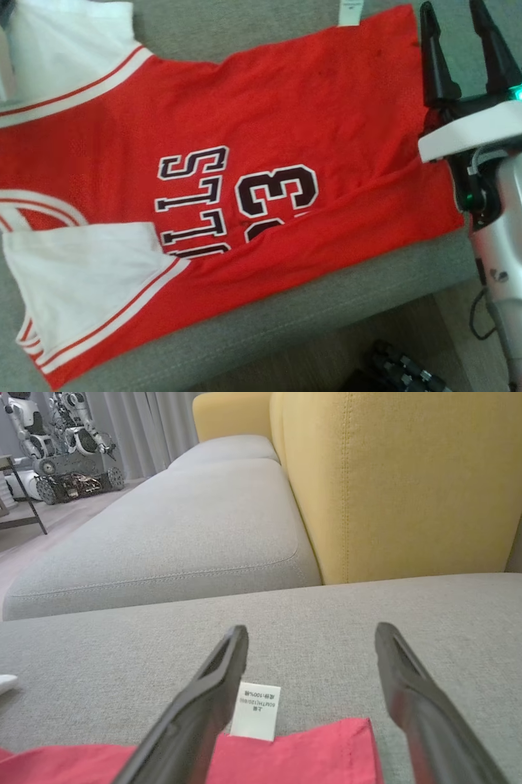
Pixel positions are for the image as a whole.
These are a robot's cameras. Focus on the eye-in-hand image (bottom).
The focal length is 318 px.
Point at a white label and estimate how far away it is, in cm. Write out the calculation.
Position in the image: (256, 711)
Endpoints: (250, 737), (258, 684)
Span in pixels = √((258 − 250)² + (737 − 684)²) = 54 px
Actual span ≈ 3.2 cm
Depth = focal length × actual span / span in pixels = 318 × 3.2 / 54 = 18.8 cm
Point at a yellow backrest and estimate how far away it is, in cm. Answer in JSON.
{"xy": [409, 461], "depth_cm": 41.3}
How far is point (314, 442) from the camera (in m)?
0.511
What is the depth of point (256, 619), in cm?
31.8
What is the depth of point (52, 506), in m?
2.568
